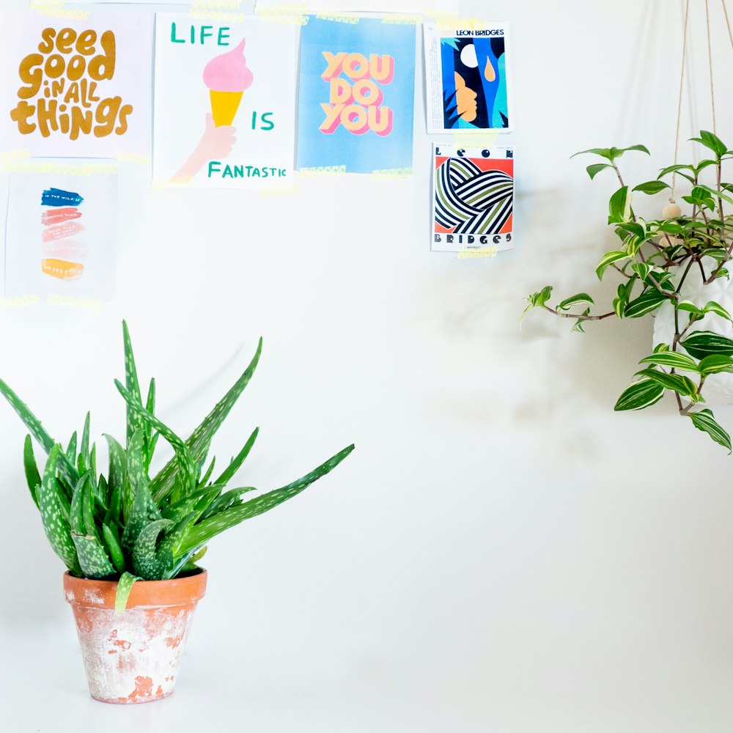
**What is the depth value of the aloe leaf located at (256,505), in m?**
1.500 meters or so.

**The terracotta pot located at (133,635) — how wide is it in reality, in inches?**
About 6.9 inches, judging by the image.

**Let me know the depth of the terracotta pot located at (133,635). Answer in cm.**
The depth is 146.7 centimeters.

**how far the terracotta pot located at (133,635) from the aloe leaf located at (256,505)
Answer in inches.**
I'd say 8.8 inches.

